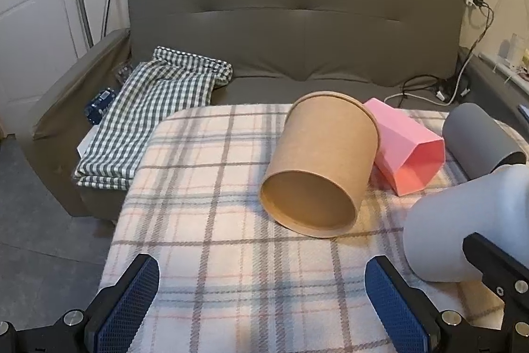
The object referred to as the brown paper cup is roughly 0.116 m long.
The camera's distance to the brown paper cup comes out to 0.209 m.
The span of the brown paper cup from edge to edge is 0.069 m.
